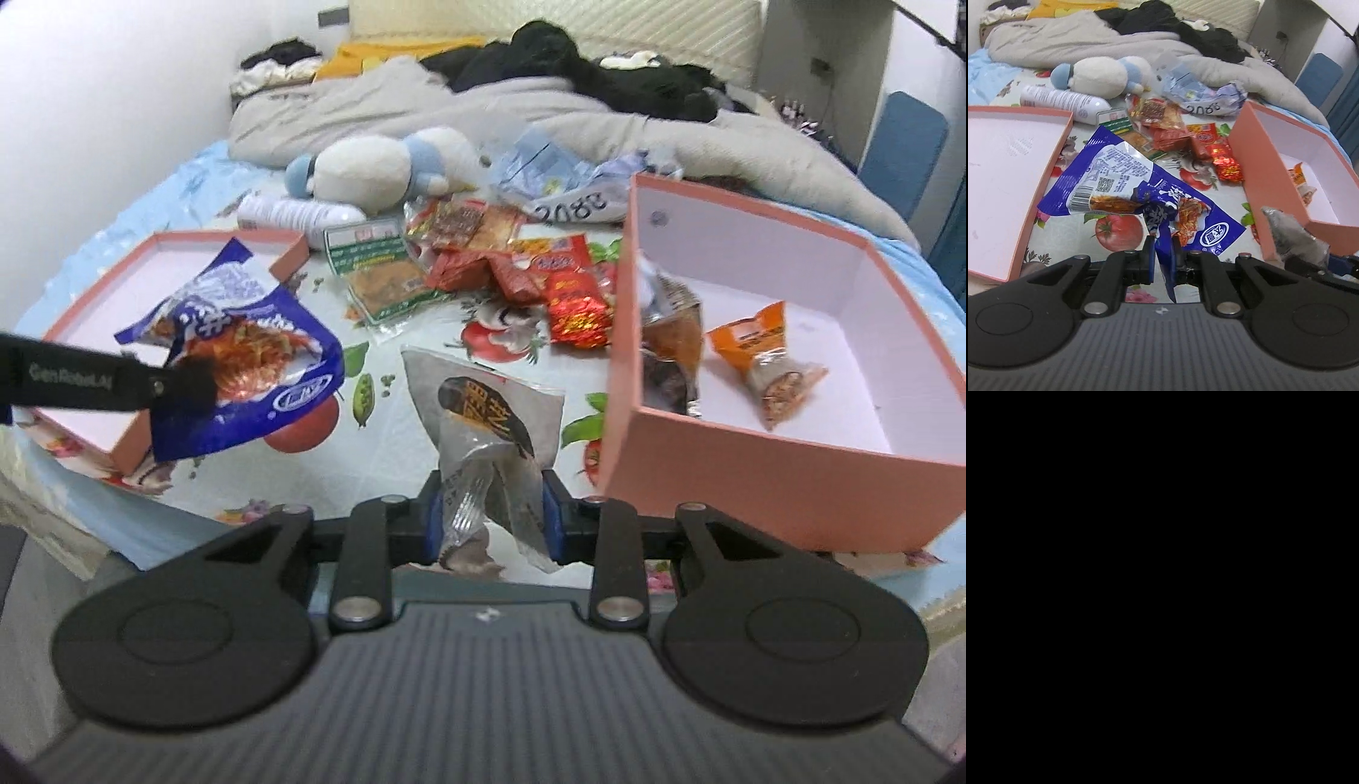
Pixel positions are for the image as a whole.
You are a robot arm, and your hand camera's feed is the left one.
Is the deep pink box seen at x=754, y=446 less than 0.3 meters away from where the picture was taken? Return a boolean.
True
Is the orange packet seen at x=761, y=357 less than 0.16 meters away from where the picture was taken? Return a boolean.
False
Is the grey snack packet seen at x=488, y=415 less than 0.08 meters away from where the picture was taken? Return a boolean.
False
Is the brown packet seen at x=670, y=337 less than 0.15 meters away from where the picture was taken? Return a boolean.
False
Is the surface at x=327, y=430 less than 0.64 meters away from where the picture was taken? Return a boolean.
True
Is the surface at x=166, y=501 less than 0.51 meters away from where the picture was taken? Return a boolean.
True
